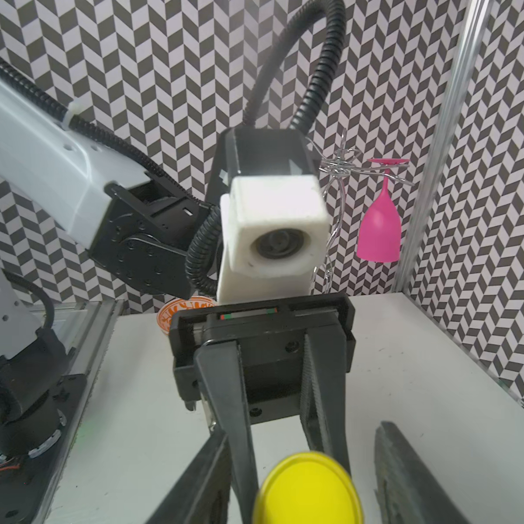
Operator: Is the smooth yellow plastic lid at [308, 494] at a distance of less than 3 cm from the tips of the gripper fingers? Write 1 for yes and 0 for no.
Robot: 1
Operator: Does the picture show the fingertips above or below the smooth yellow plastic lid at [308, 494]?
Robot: above
